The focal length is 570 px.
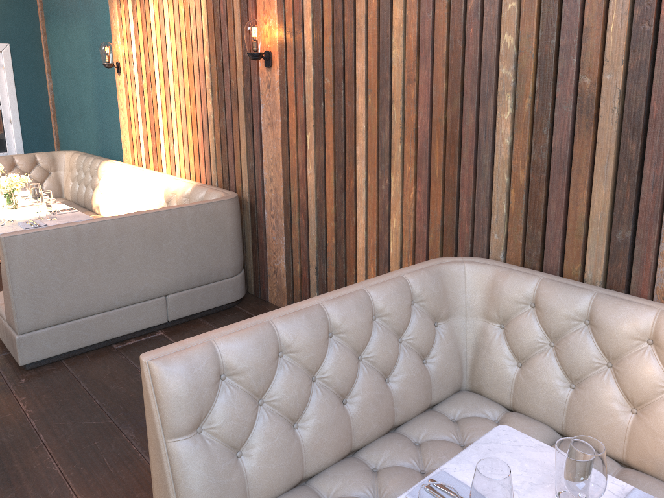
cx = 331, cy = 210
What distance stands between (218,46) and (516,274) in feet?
9.84

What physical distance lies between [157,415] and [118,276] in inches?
83.9

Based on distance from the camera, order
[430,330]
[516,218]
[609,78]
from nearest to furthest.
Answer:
1. [609,78]
2. [430,330]
3. [516,218]

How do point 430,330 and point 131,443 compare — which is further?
point 131,443

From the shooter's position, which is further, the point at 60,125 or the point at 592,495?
the point at 60,125

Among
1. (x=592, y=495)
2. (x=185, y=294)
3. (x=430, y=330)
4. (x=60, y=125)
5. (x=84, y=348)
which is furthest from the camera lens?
(x=60, y=125)

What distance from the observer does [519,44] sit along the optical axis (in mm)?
2555

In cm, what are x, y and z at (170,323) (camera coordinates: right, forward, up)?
(-115, 408, -80)

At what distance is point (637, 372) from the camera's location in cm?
212

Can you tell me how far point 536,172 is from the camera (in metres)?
2.59

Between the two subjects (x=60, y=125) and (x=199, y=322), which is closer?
(x=199, y=322)

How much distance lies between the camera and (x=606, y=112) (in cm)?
231

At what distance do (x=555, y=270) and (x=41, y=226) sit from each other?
3561 mm

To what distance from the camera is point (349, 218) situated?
11.8ft

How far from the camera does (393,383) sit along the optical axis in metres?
2.40

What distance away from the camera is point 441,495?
1290mm

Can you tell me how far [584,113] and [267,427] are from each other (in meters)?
1.76

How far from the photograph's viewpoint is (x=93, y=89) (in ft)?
22.5

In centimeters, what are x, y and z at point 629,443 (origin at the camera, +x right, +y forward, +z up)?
(111, 213, -87)

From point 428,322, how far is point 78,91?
632 cm

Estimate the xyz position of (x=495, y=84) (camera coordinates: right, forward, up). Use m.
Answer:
(0.77, 2.69, 0.59)

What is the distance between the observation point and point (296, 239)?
4085mm

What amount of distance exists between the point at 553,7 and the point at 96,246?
2917mm
